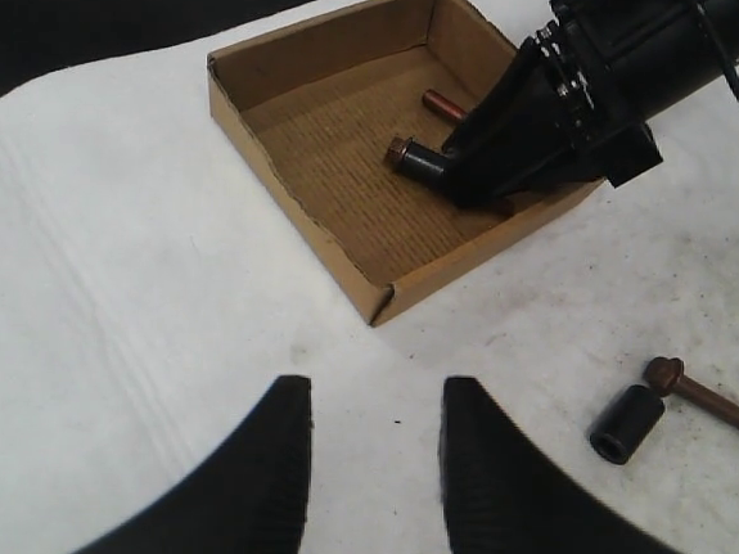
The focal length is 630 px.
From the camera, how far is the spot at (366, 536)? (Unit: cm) 25.1 cm
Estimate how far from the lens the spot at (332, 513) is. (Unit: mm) 252 mm
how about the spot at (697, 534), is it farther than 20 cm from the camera yes
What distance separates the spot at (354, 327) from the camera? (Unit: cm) 29.2 cm
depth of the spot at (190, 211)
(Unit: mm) 305 mm
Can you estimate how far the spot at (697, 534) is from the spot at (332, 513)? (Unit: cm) 15.6 cm
